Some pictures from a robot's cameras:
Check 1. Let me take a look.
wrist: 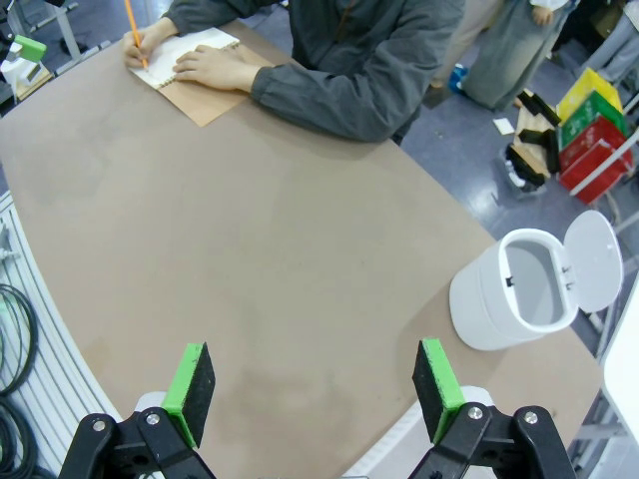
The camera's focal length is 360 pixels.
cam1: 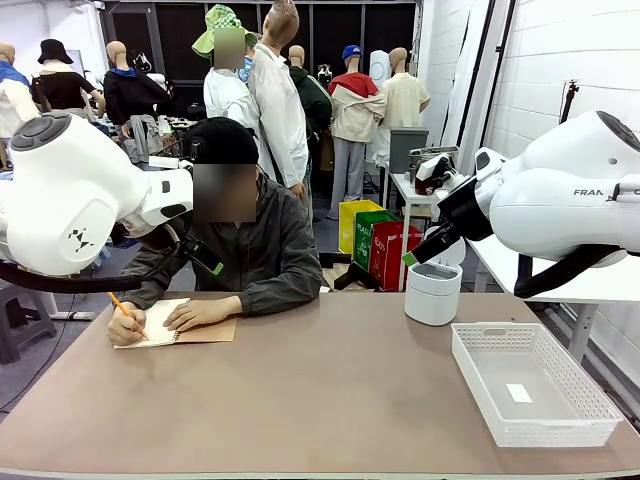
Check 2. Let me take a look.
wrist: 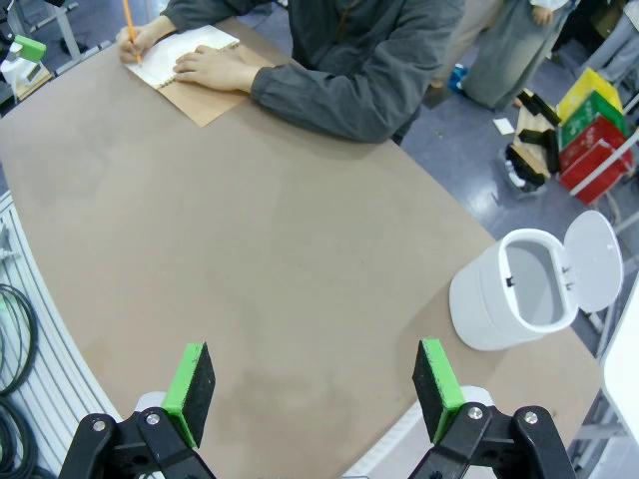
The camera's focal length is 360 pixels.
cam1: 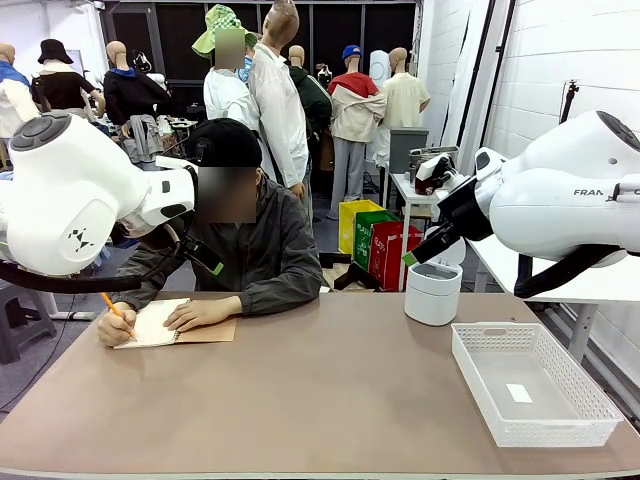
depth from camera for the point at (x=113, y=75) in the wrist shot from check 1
0.597m

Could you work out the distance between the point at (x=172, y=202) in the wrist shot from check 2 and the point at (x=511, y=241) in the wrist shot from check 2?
0.475m

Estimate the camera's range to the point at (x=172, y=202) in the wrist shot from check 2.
0.506m

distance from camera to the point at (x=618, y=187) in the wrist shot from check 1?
2.068m

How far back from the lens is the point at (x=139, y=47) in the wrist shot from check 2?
0.578m

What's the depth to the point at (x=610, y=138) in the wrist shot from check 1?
1.499m

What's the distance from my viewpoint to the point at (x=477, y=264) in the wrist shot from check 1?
0.434m

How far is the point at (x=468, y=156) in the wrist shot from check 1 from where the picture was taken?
1.797m

